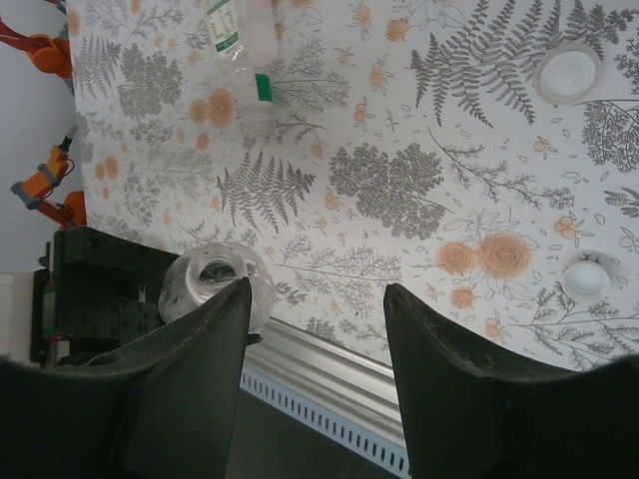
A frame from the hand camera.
Give me the depth of the metal rail seen at (x=329, y=374).
A. 47.3 centimeters B. 139.0 centimeters C. 81.1 centimeters D. 27.6 centimeters

A

Give me the depth of the white-and-green label seen at (x=224, y=22).
A. 73.1 centimeters B. 38.2 centimeters C. 20.0 centimeters

B

Give me the depth of pixel (x=587, y=379).
A. 4.1 centimeters B. 7.8 centimeters

A

Give me the depth of pixel (x=401, y=147).
A. 36.9 centimeters B. 53.8 centimeters C. 78.4 centimeters D. 114.3 centimeters

A

Give me the depth of pixel (x=160, y=80).
A. 108.0 centimeters B. 54.3 centimeters C. 214.8 centimeters

B

Give me the depth of pixel (x=385, y=438).
A. 26.7 centimeters B. 44.5 centimeters

B

